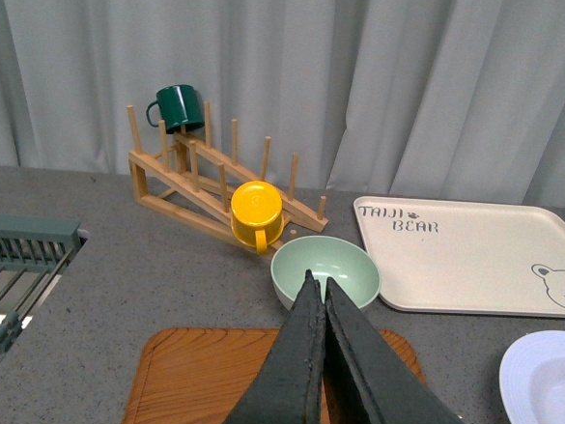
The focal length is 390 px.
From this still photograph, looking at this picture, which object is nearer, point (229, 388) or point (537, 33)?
point (229, 388)

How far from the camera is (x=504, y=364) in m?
0.409

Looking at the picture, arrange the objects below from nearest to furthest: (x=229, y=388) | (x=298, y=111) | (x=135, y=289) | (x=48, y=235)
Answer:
(x=229, y=388) → (x=135, y=289) → (x=48, y=235) → (x=298, y=111)

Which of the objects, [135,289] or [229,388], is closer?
[229,388]

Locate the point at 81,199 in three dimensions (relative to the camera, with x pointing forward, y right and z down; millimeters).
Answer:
(682, -359, -22)

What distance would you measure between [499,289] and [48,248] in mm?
692

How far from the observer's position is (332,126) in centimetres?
70.4

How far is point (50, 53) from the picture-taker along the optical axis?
2.089 ft

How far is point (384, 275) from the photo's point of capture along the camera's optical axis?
0.559 metres

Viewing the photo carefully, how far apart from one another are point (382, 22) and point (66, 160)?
0.628m

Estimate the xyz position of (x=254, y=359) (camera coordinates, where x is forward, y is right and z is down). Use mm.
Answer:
(412, -30, 160)

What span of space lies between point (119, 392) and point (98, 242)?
268mm

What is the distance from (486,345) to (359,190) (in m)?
0.377

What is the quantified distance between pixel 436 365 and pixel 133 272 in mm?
404

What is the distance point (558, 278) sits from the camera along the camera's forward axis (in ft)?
1.927

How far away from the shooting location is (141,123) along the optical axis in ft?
2.312

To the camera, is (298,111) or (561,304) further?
(298,111)

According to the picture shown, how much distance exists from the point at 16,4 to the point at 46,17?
0.136ft

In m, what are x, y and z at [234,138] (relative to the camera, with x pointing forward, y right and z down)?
(0.658, -0.082, -0.124)

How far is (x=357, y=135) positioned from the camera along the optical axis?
687 millimetres

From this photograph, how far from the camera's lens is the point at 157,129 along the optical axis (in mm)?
709

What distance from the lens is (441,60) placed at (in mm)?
611

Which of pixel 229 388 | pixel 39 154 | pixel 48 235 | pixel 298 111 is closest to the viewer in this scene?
pixel 229 388
